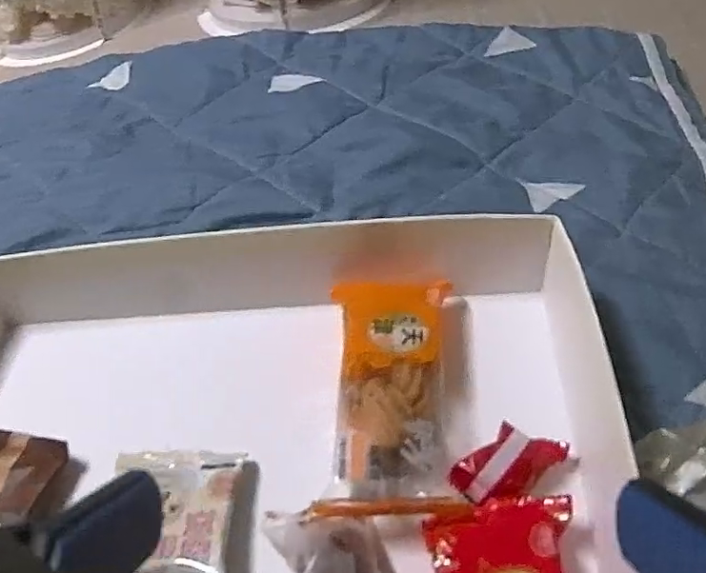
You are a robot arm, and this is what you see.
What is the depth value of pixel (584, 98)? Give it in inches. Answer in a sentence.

The camera sees pixel (584, 98) at a depth of 19.0 in.

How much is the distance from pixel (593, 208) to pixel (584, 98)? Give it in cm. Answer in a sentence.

The direct distance between pixel (593, 208) and pixel (584, 98) works out to 12.0 cm.

